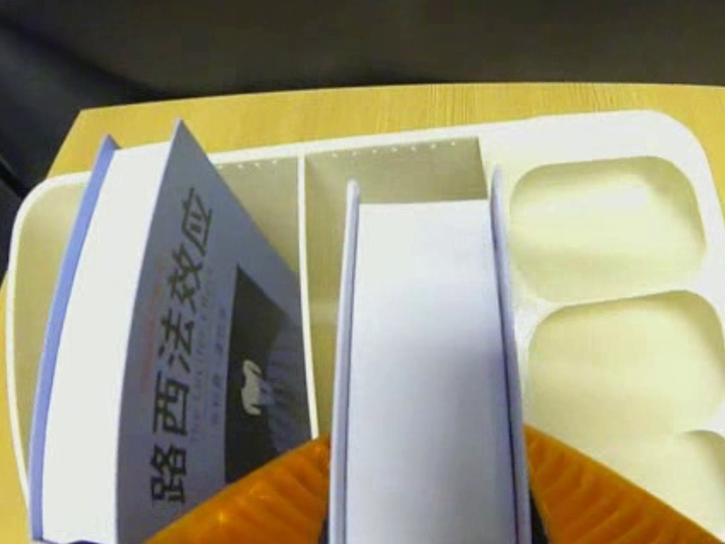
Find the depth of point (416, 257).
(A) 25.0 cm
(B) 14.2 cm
B
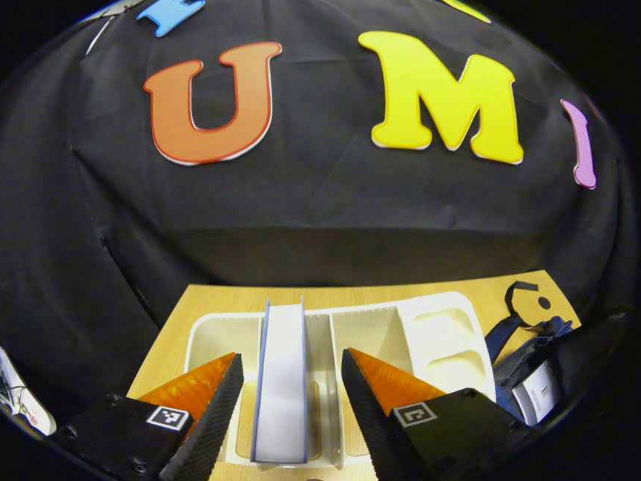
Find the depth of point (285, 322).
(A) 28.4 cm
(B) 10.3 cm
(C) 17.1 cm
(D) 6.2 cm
C
